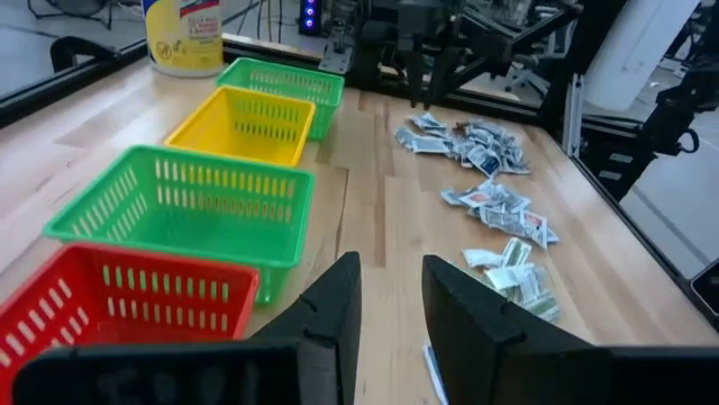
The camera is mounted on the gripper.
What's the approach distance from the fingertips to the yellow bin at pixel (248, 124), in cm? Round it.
35 centimeters
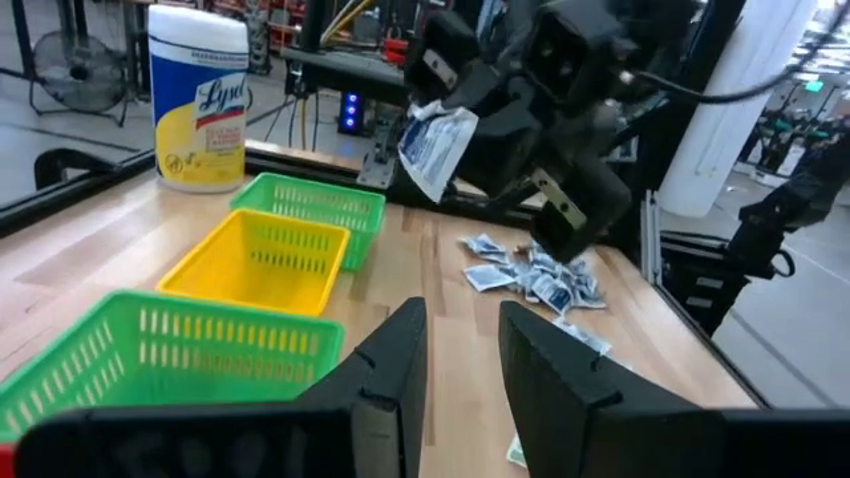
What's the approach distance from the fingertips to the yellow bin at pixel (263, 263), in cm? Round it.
30 centimeters
